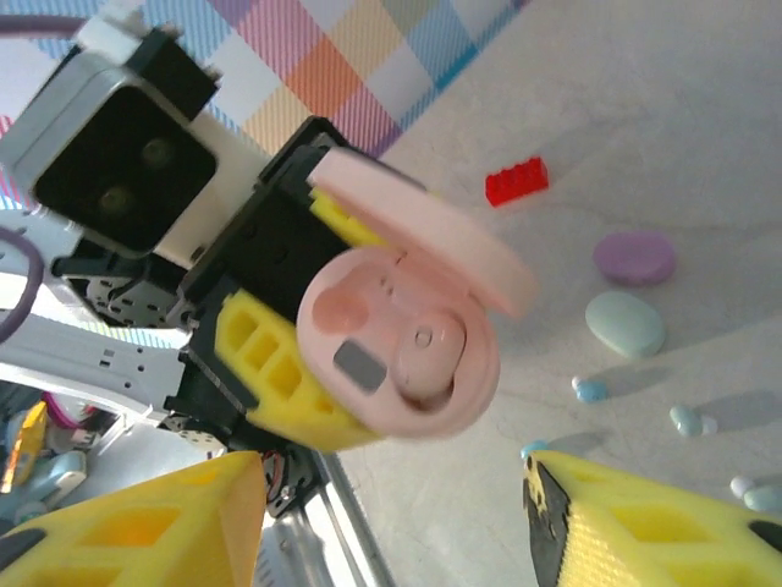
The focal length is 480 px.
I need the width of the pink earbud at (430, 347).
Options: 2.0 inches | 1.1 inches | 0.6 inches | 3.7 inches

0.6 inches

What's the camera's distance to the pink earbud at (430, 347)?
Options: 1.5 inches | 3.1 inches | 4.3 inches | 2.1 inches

4.3 inches

